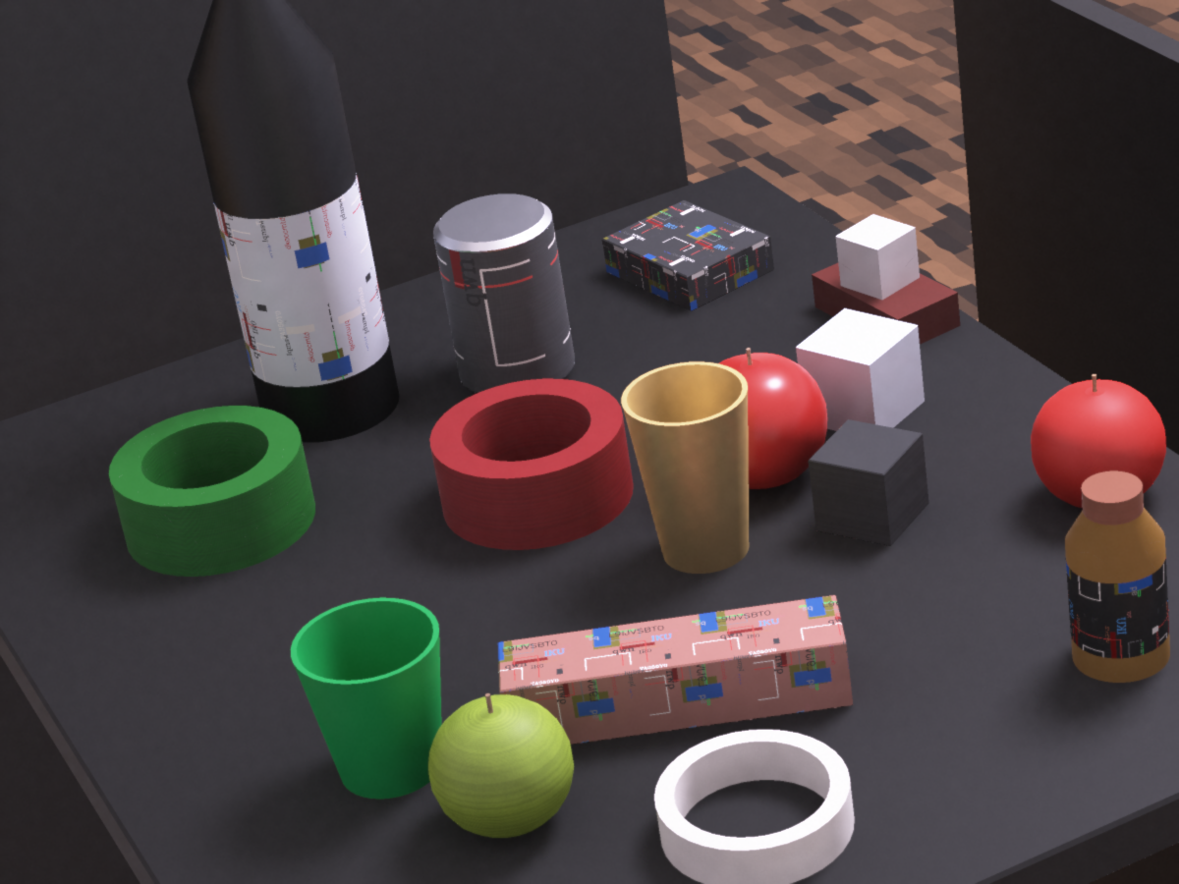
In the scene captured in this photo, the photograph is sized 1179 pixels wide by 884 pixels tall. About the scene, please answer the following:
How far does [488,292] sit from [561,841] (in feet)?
1.494

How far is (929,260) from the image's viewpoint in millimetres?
3918

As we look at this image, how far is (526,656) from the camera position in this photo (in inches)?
59.44

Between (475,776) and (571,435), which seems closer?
(475,776)

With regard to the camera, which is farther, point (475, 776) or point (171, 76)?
point (171, 76)

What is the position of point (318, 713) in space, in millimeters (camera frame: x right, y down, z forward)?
(-136, 136, 1467)

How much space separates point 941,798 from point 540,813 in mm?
195

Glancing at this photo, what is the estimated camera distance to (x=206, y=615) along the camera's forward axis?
166.1 centimetres

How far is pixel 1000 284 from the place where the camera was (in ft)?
7.197

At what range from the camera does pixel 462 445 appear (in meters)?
1.690

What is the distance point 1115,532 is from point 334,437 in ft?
1.823

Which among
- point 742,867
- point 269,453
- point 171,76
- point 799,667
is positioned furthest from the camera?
point 171,76

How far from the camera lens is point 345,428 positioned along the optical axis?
71.38 inches

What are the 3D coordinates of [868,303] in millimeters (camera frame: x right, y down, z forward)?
(173, -87, 1824)

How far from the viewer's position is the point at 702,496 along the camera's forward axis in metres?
1.596

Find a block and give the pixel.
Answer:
(865,368)

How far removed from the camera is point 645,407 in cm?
162.3

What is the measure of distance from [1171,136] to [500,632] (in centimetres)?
60.9
